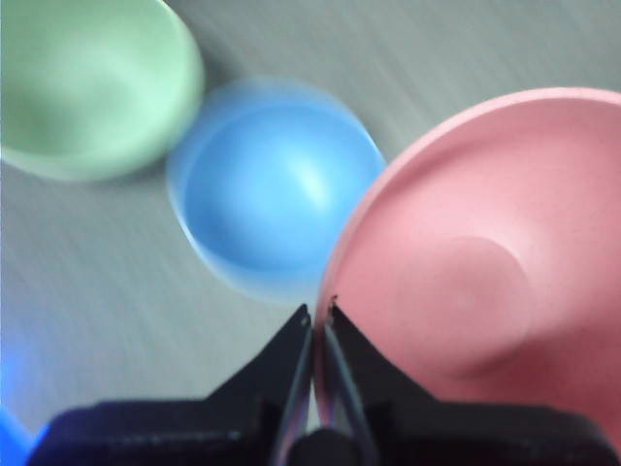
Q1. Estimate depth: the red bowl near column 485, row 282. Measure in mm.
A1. 177

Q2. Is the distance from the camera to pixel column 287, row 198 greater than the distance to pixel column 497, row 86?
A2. No

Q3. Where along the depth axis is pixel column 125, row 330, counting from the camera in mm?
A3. 326

